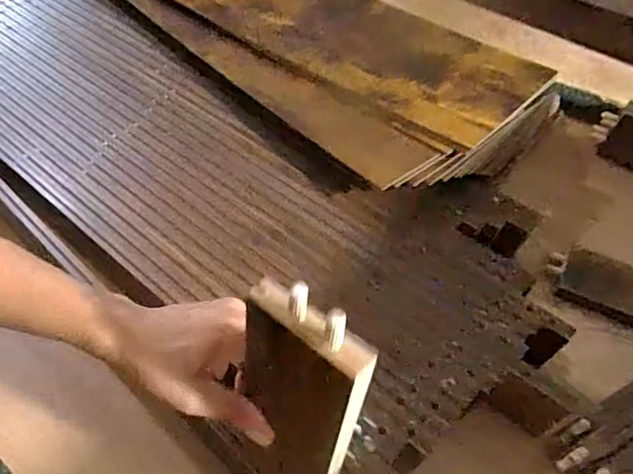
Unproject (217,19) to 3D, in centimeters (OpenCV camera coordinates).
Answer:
(-13.9, -29.4, 70.5)

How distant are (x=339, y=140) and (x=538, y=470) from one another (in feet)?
1.152

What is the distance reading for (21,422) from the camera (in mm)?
416

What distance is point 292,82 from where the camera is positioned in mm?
638

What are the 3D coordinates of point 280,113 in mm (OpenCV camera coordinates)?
(-48, -145, 622)

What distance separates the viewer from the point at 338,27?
70.2cm

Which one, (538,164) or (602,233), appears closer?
(602,233)

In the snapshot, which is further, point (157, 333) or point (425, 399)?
point (425, 399)

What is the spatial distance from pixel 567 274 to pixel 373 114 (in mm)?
255

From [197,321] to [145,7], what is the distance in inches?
23.35

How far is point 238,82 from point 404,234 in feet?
0.929

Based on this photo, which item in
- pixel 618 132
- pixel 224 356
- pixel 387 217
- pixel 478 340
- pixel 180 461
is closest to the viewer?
pixel 224 356

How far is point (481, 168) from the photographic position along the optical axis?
0.605m

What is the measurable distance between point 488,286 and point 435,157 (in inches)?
5.31

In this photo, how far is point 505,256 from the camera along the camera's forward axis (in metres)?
0.547

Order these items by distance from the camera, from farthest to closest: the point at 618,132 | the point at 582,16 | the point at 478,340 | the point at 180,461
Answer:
the point at 582,16
the point at 618,132
the point at 478,340
the point at 180,461

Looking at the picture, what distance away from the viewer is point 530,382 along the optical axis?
1.501 feet

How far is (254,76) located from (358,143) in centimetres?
17.5

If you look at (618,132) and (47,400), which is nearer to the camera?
(47,400)

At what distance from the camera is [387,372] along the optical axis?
45.8 centimetres

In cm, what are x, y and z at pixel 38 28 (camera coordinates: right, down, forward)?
(-41.4, -31.2, 72.1)

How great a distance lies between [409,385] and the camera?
44.5 cm

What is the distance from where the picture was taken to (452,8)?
0.960 m
